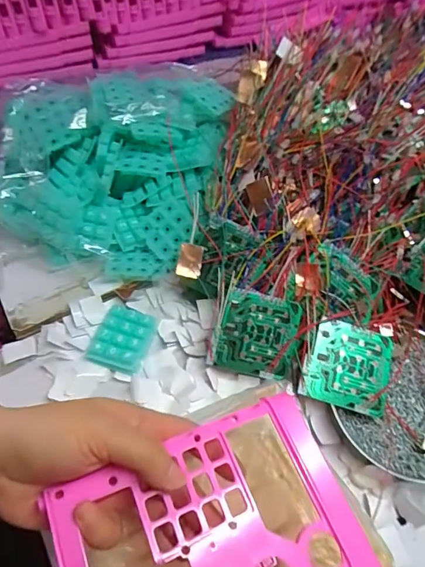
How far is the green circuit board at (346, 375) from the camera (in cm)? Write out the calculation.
Edge pixels: (305, 359), (388, 383)
True size ~ 7.6 cm
Size in pixels = sqrt((388 - 305)**2 + (383 - 359)**2) = 86 px
Focal length ~ 410 px
Depth = focal length * true size / size in pixels = 410 * 7.6 / 86 = 36.2 cm
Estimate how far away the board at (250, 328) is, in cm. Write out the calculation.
Edge pixels: (216, 325), (298, 346)
True size ~ 7.7 cm
Size in pixels = sqrt((298 - 216)**2 + (346 - 325)**2) = 85 px
Depth = focal length * true size / size in pixels = 410 * 7.7 / 85 = 37.1 cm
